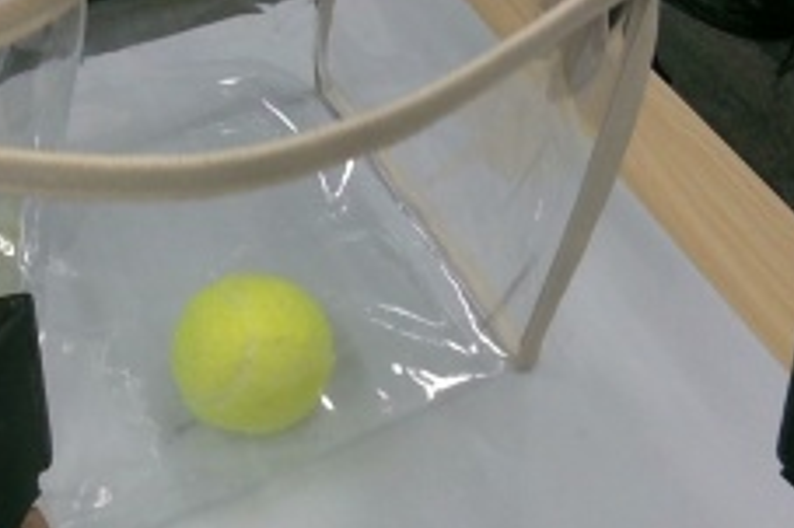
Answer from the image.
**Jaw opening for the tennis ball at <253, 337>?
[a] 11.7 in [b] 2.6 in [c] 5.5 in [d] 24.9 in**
b

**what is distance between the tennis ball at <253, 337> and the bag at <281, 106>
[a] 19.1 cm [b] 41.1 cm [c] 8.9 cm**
a

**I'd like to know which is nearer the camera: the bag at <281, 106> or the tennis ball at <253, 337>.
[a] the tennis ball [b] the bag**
a

